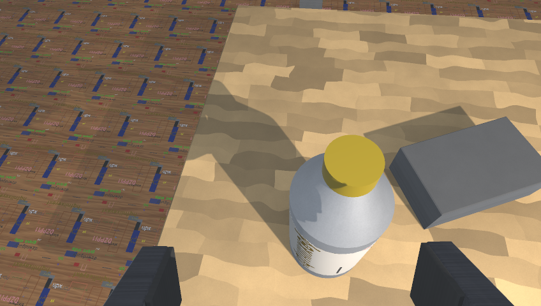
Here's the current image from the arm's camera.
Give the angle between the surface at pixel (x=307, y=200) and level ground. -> 57°.
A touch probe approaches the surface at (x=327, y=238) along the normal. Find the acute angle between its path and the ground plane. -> 33°.
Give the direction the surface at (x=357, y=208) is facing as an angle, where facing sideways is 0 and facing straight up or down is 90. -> 33°.
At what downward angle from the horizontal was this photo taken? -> 59°.
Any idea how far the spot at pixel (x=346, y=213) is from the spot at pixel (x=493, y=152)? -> 19.5cm.
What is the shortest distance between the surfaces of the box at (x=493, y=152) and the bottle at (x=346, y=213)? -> 5.7cm.
